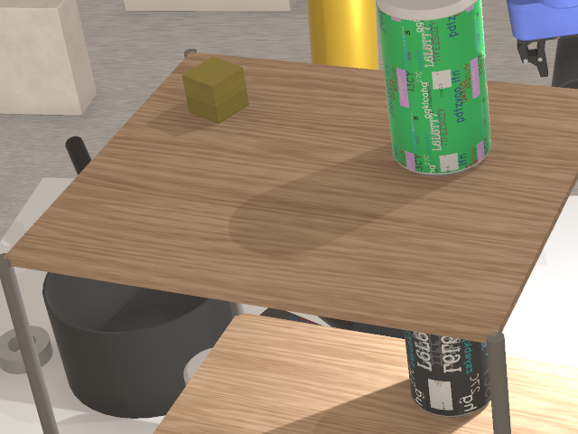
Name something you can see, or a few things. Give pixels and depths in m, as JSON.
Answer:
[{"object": "block", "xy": [215, 89], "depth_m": 1.158}]

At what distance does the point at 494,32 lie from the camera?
408.6 cm

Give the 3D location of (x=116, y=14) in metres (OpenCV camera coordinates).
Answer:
(-0.465, -0.548, 4.443)

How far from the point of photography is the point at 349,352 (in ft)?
4.409

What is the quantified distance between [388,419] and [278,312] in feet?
1.873

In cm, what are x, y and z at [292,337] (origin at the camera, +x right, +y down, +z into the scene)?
(0.3, 10.0, 136.9)

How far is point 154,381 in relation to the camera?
1.682 meters

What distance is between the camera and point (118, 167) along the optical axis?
114.0cm

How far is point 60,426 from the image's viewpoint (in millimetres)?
1717

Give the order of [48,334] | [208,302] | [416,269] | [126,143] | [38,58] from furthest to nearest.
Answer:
[38,58] → [48,334] → [208,302] → [126,143] → [416,269]

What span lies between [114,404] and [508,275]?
31.79 inches

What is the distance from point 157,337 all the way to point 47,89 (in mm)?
2407

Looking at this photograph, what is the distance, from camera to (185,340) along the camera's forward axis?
1669 millimetres

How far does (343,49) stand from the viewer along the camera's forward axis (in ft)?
4.885

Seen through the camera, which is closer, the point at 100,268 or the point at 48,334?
the point at 100,268

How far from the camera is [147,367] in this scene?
1671 mm

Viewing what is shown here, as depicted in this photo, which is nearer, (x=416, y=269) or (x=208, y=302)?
(x=416, y=269)

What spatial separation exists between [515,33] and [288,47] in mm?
2499
